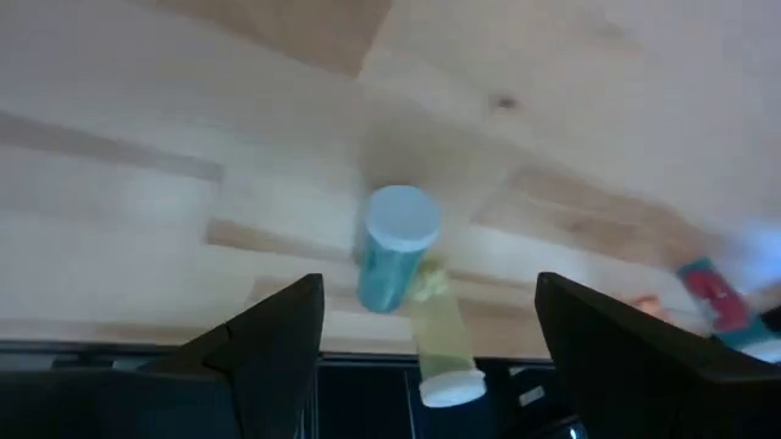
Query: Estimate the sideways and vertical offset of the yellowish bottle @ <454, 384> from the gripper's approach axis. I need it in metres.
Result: Move 0.014 m to the right and 0.060 m down.
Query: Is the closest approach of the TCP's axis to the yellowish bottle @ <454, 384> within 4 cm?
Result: Nope.
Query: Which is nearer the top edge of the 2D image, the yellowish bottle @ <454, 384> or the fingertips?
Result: The fingertips are closer to the top edge than the yellowish bottle @ <454, 384>.
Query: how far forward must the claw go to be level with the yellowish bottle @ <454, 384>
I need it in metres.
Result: 0.030 m more.
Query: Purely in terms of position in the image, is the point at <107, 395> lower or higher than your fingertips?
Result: In the image, the point at <107, 395> appears lower than the fingertips.
